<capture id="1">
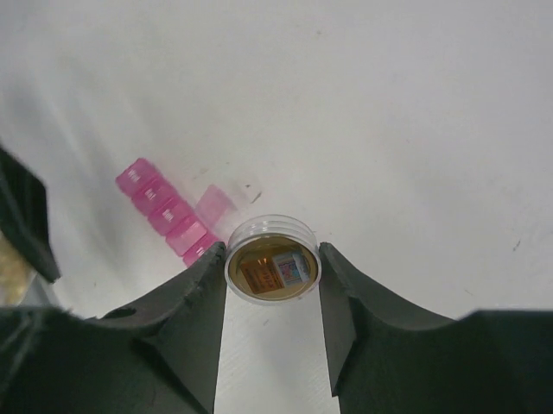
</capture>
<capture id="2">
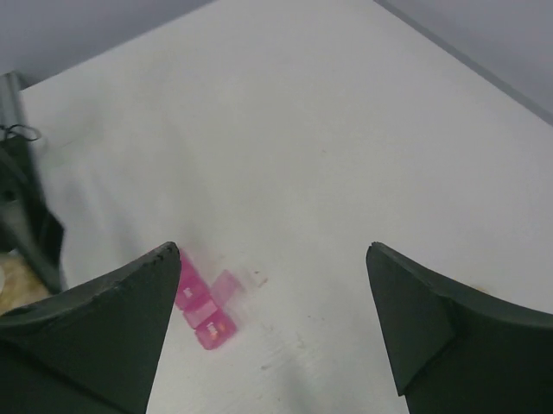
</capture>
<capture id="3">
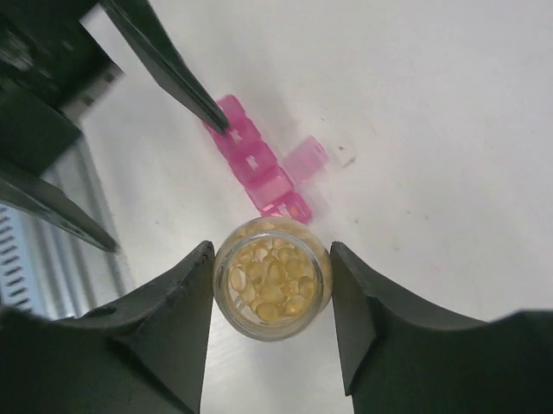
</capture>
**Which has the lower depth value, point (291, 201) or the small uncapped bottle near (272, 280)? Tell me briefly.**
The small uncapped bottle near (272, 280) is the nearer one.

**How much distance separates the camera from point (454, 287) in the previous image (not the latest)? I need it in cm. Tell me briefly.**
9.4 cm or so.

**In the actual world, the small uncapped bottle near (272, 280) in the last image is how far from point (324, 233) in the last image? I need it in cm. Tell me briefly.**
About 18.6 cm apart.

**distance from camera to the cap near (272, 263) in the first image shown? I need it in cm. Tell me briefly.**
The cap near (272, 263) in the first image shown sits about 13.3 cm away.

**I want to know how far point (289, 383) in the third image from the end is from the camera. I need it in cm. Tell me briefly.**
About 31.5 cm.

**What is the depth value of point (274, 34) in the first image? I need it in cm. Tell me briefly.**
Estimated at 40.6 cm.

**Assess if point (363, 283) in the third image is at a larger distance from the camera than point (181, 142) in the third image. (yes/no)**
no

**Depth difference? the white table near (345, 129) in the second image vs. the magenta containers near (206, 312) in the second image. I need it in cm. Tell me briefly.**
by 13.0 cm

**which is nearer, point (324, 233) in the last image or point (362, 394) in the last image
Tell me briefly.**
That would be point (362, 394) in the last image.

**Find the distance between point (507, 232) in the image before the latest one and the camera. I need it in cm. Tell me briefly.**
Roughly 41.6 cm from the viewpoint.

